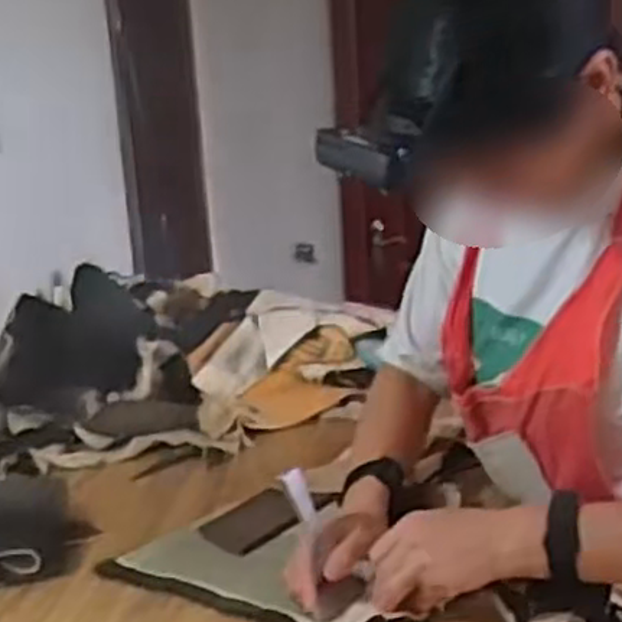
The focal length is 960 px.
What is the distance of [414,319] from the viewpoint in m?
1.076

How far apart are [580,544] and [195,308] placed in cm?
115.0

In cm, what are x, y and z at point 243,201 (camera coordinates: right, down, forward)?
(-20.7, -33.3, 295.4)

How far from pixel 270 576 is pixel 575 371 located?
1.139ft

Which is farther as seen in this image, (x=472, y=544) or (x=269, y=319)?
(x=269, y=319)

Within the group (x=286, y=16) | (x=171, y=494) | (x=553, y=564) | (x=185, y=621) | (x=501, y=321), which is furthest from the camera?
(x=286, y=16)

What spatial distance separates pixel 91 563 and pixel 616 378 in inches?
22.18

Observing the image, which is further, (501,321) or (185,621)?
(501,321)

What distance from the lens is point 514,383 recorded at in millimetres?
920

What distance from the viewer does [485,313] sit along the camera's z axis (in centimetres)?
97.2

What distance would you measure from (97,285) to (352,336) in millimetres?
454

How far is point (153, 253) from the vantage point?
2.146m

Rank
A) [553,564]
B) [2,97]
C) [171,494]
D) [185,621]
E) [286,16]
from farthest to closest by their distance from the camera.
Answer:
[286,16]
[2,97]
[171,494]
[185,621]
[553,564]

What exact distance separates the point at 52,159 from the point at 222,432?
606 millimetres

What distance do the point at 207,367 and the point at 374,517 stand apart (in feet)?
2.219

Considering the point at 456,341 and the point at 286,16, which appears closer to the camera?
the point at 456,341

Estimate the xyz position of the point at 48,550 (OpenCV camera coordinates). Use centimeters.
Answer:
(-28.1, 25.6, 101.0)

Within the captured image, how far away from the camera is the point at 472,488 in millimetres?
1090

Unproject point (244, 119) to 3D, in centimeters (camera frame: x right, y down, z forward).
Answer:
(-19.7, -56.8, 289.4)

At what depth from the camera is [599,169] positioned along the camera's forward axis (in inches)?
34.88

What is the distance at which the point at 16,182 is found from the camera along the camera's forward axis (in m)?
1.528

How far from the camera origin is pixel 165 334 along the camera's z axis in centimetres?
164.1

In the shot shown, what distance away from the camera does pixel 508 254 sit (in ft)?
3.099
